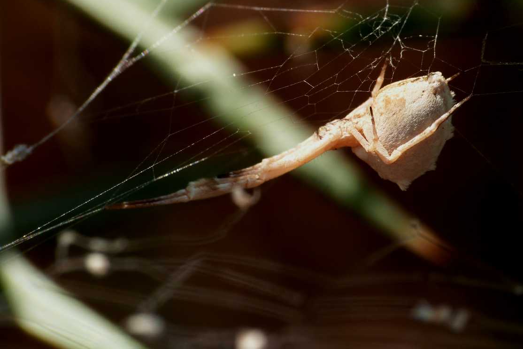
1. The length of the pale spider near (365, 130) is what? Report lengths in centimeters. Digits only.
1.2
2. Quick check: width of the pale spider near (365, 130)? Report lengths in centimeters. Digits only.
0.3
3. What distance separates the pale spider near (365, 130) from the camera? Report lengths in centimeters. Digits only.
2.7
